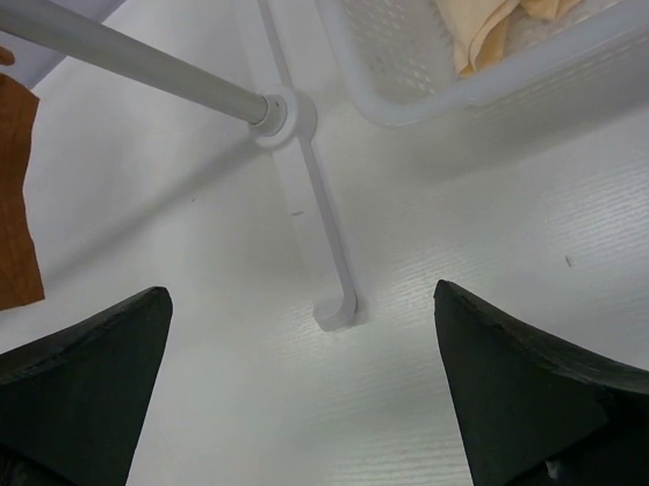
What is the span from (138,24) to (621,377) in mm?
599

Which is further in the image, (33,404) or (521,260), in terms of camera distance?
(521,260)

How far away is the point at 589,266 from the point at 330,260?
177 mm

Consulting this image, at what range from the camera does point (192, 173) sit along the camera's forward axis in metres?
0.469

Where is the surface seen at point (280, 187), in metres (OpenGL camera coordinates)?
(-0.040, 0.050, -0.411)

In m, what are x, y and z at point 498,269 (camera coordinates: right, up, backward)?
(0.119, -0.018, -0.315)

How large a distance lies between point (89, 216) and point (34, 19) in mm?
369

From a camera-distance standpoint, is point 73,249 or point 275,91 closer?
point 275,91

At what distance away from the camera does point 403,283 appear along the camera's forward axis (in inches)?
13.71

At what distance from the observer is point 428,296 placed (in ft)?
1.109

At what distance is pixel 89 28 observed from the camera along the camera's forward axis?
24.6 centimetres

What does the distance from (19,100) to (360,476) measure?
388 mm

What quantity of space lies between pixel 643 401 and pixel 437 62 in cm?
32.3

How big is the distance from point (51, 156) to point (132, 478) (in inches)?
16.58

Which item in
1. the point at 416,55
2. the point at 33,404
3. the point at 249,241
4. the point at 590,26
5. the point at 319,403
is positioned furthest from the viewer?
the point at 249,241

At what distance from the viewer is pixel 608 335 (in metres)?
0.281

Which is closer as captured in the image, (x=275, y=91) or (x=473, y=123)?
(x=473, y=123)

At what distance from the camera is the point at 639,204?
0.277 m

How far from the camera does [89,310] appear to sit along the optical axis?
1.778 ft

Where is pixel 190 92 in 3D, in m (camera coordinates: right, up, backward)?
(-0.092, 0.104, -0.312)

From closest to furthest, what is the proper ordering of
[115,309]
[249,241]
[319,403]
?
1. [115,309]
2. [319,403]
3. [249,241]

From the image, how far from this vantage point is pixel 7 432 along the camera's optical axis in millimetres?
71

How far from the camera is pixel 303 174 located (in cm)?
37.8
